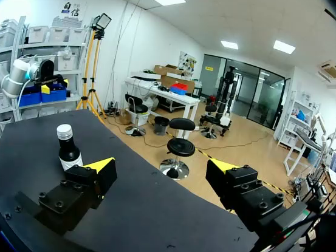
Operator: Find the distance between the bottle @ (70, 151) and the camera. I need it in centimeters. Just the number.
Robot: 24.4
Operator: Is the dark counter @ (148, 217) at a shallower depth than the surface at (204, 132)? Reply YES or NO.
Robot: YES.
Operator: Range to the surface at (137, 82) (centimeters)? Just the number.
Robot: 222.2
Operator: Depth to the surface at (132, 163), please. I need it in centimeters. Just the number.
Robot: 46.0
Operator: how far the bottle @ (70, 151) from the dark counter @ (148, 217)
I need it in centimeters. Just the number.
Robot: 26.3
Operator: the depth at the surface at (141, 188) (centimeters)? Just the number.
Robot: 36.4
